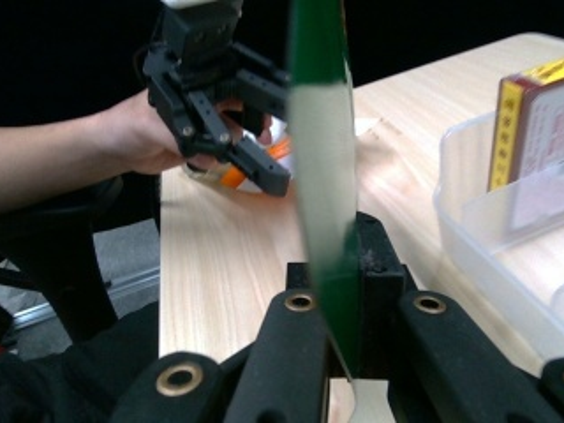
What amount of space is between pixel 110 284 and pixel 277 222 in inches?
46.68

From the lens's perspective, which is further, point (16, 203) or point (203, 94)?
point (16, 203)

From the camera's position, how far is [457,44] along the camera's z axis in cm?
98.1

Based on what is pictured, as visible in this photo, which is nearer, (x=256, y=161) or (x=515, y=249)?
(x=256, y=161)

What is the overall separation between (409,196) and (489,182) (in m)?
0.091

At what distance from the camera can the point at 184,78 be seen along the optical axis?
250 mm

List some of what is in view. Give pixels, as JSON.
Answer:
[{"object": "bag", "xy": [321, 159]}]

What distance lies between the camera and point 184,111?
242 millimetres

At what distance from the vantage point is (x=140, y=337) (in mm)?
396

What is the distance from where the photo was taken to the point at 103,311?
524mm

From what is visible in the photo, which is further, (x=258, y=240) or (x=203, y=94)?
(x=258, y=240)

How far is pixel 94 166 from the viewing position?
36.1 centimetres

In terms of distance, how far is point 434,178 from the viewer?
36.0cm

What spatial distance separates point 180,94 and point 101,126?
11.7 centimetres

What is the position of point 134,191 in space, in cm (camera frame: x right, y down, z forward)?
(-46.2, -6.4, 123.2)

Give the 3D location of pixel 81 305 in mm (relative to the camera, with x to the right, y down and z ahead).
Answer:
(-254, 120, 500)

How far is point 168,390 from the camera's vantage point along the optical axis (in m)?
0.054

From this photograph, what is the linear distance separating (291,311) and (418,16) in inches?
40.13
